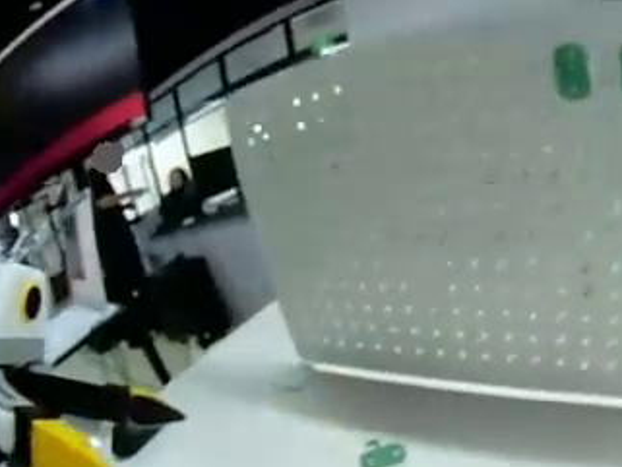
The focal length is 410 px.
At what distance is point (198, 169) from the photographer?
3.04m

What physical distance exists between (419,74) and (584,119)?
139mm

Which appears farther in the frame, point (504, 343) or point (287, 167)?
point (287, 167)

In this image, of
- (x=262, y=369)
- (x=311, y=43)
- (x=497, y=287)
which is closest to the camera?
(x=497, y=287)

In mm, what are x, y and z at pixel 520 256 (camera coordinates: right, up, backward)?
(177, -16, -319)

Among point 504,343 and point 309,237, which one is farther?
point 309,237

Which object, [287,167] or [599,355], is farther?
[287,167]

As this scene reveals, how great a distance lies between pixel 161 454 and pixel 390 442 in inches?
12.04

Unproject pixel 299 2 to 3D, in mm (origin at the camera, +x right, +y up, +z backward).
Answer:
(-270, 2317, -3680)

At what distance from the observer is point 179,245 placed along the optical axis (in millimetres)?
2967

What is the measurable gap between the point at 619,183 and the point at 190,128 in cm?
526.3

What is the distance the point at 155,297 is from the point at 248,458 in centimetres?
265.6

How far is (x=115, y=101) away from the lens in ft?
2.19

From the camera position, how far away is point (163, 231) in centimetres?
306.1

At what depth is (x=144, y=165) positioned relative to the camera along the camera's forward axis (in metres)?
5.06

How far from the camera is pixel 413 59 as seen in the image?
1.059 ft

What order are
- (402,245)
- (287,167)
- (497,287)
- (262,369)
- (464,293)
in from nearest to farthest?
(497,287)
(464,293)
(402,245)
(287,167)
(262,369)

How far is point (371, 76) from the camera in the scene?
1.155 ft

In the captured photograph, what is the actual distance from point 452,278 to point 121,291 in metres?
0.82

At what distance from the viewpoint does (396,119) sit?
13.84 inches

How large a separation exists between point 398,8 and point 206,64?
9.150 ft

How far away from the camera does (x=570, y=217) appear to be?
0.924ft

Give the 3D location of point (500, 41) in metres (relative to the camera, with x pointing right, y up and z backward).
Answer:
(0.133, 0.158, -0.274)
